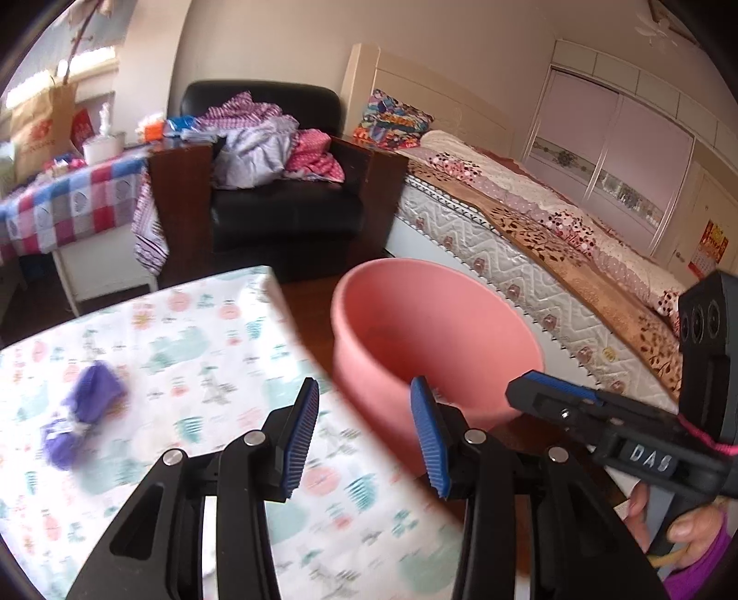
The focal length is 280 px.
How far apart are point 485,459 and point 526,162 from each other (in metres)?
3.393

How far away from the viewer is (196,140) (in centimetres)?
62.1

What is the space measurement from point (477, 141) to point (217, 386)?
94.01 inches

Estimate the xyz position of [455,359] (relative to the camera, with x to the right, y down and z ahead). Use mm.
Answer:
(126, 66, 392)

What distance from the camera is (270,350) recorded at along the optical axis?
0.234 metres

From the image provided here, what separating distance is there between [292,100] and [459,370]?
1.347 meters

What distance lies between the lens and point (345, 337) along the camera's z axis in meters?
0.217

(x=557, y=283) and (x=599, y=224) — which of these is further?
(x=599, y=224)

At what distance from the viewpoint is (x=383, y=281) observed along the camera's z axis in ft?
1.108

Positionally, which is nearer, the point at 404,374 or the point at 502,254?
the point at 404,374

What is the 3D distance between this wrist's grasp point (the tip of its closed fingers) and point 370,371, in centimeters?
6.9

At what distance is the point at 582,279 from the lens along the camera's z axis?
2.095 feet

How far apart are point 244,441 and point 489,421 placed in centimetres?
17.5

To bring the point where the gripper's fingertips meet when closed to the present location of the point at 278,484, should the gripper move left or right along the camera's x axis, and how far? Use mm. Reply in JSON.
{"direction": "left", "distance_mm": 23}

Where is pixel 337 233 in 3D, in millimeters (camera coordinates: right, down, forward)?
(-109, -294, 1011)

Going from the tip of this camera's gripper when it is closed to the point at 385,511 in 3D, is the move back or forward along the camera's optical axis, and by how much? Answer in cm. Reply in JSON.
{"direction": "forward", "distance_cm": 2.2}

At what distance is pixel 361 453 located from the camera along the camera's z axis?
18.0 centimetres

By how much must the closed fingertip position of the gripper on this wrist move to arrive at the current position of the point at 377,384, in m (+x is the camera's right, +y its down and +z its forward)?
(0.008, 0.016, 0.069)

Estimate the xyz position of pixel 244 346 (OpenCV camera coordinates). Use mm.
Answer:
(-108, 29, 234)

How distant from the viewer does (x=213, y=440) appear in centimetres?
16.5

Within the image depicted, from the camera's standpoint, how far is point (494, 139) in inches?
76.46

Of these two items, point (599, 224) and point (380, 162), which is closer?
point (380, 162)

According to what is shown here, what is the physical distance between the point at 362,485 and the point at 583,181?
3175 millimetres

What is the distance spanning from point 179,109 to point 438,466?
4.931ft

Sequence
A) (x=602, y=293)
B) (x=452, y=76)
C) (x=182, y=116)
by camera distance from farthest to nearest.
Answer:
(x=452, y=76), (x=182, y=116), (x=602, y=293)

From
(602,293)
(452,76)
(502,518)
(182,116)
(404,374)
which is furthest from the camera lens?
(452,76)

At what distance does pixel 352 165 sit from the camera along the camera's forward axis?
1011mm
